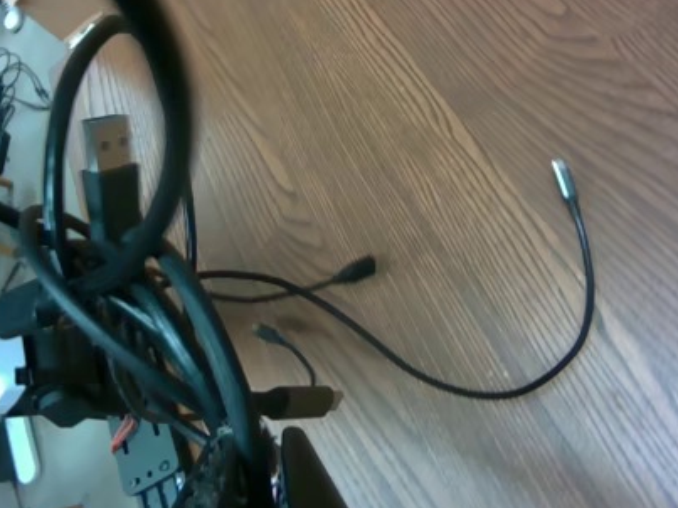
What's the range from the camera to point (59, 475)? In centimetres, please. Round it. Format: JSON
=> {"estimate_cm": 156}
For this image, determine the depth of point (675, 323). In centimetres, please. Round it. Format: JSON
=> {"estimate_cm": 39}
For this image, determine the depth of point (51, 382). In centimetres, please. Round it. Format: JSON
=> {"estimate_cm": 38}
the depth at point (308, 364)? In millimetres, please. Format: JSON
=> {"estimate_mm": 482}
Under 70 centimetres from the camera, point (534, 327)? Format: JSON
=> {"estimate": true}
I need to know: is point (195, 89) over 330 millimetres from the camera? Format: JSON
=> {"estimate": true}
